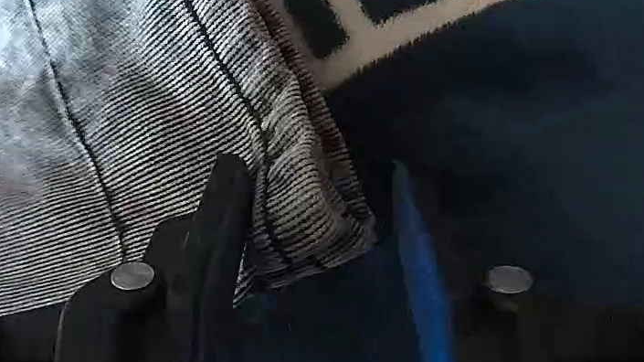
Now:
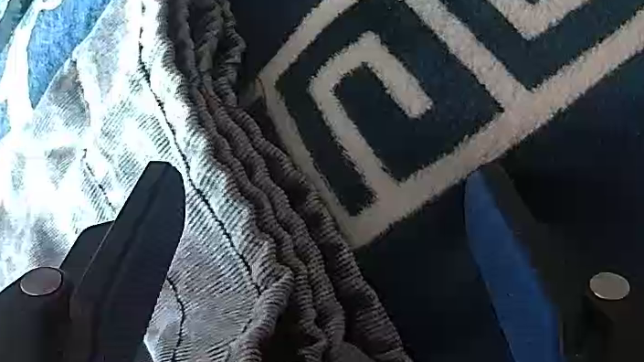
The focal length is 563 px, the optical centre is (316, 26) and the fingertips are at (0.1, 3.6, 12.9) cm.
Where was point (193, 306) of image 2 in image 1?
[110, 144]
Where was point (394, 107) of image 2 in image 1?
out of view
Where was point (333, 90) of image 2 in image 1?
out of view
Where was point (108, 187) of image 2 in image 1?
[42, 2]
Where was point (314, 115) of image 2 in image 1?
out of view
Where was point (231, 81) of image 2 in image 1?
out of view
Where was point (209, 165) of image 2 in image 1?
out of view
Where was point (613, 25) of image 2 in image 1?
out of view
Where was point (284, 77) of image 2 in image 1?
out of view
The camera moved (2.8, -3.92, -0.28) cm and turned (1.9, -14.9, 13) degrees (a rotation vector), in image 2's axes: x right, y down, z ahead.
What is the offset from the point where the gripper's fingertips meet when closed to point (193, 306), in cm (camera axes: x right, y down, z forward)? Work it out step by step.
In image 1: (110, 144)
Lens distortion: too large to triangulate
Estimated depth ≈ 12.4 cm
Right of the camera ≈ -3.0 cm
Down from the camera ≈ 6.9 cm
From the fingertips = (right, down, depth) − fingertips = (-3.0, 6.9, 12.4) − (0.1, 3.6, 12.9) = (-3.1, 3.3, -0.5) cm
If I closed now, would that point be between the fingertips? no
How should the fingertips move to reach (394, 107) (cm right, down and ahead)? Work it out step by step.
In image 1: out of view, so can't triangulate
Estimated depth ≈ 13.2 cm
Right of the camera = (x − centre x) × depth ÷ focal length = (394 − 316) × 13.2 ÷ 563 = 1.8 cm
Down from the camera = (y − centre y) × depth ÷ focal length = (107 − 26) × 13.2 ÷ 563 = 1.9 cm
From the fingertips = (right, down, depth) − fingertips = (1.8, 1.9, 13.2) − (0.1, 3.6, 12.9) = (1.7, -1.7, 0.3) cm
If I closed now, would that point be between the fingertips? maybe
